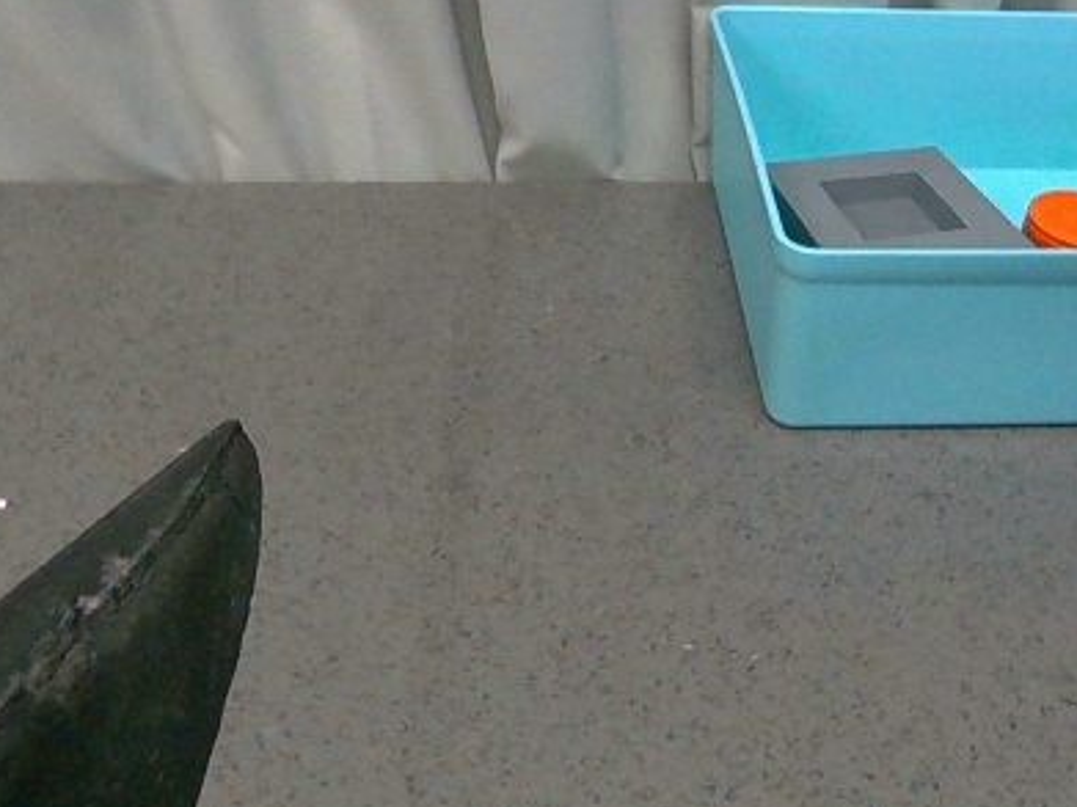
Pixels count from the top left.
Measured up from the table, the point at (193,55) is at 81 mm.
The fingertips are 265 mm off the table.
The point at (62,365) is 0 mm above the table.
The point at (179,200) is 0 mm above the table.
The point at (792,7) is 106 mm above the table.
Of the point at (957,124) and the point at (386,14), the point at (957,124) is lower.
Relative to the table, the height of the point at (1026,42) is 88 mm.
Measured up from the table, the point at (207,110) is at 45 mm.
